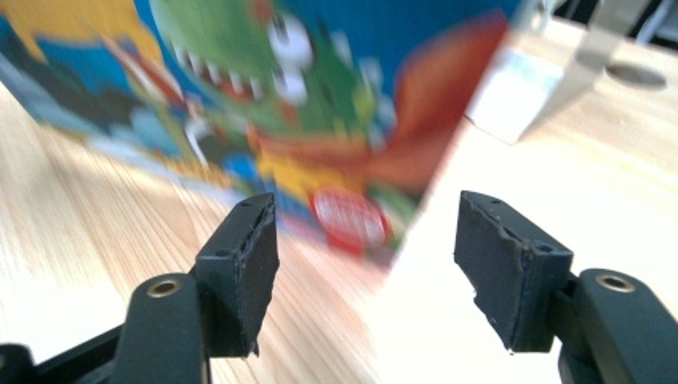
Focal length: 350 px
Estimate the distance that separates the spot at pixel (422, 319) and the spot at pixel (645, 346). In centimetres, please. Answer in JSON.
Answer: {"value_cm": 11.2}
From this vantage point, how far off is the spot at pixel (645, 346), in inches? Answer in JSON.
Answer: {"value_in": 1.9}
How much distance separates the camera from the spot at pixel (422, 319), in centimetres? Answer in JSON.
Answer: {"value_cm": 15.5}
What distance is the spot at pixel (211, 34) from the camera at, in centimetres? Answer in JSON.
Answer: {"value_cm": 11.3}
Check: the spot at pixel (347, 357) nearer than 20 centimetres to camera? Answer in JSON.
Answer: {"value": true}
